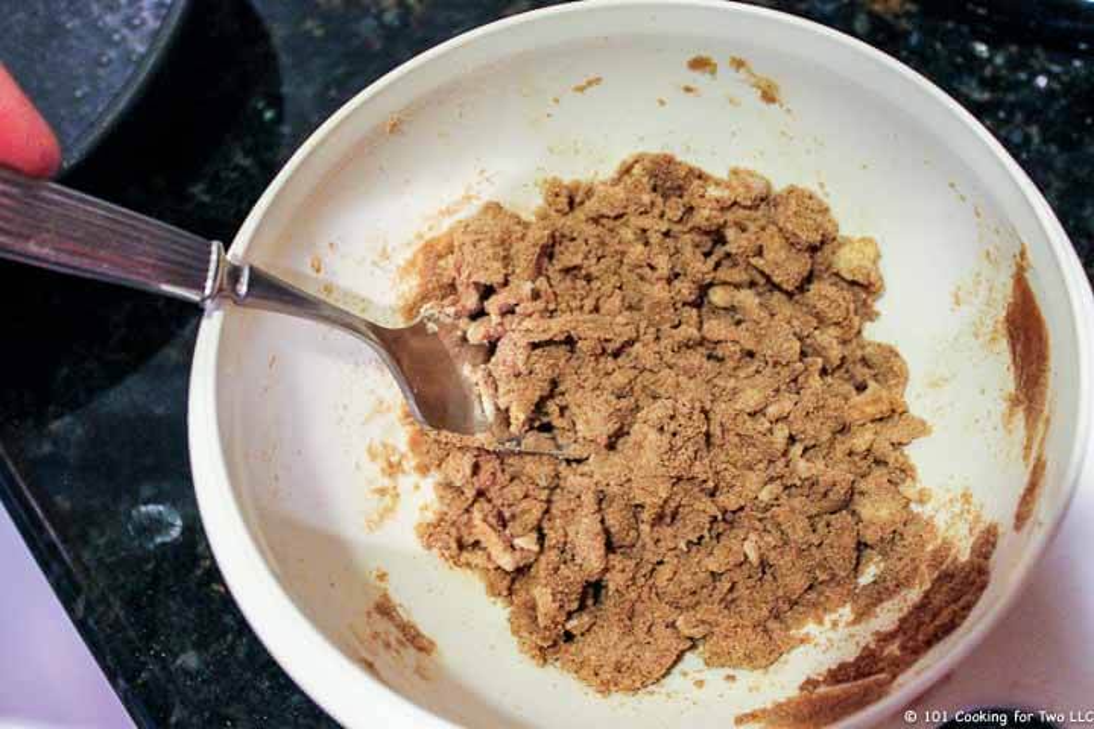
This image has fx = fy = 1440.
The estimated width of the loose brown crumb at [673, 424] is 100 millimeters.
